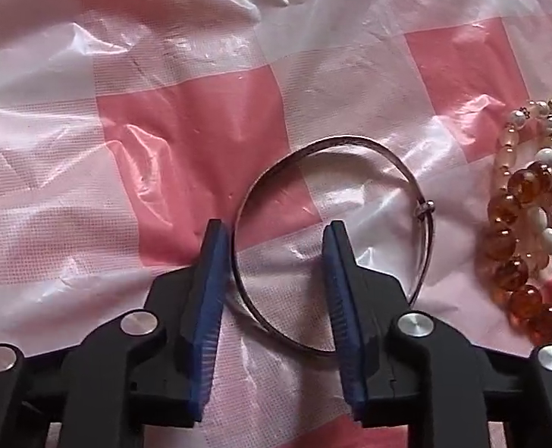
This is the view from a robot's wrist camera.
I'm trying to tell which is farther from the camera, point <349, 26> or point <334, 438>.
point <349, 26>
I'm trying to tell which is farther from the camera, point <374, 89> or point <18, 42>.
point <374, 89>
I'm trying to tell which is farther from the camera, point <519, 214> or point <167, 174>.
point <519, 214>
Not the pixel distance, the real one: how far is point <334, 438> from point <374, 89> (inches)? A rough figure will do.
I get 4 inches.
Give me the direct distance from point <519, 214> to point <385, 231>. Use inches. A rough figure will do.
About 2 inches, straight-line.
